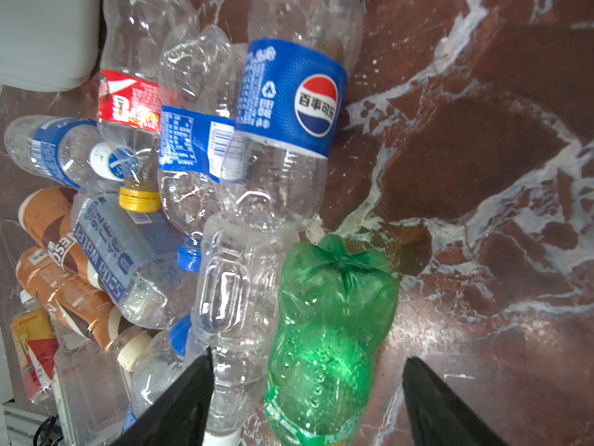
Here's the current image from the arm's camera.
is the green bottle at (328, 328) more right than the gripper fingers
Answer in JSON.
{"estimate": true}
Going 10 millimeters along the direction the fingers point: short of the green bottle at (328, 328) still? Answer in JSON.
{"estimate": true}
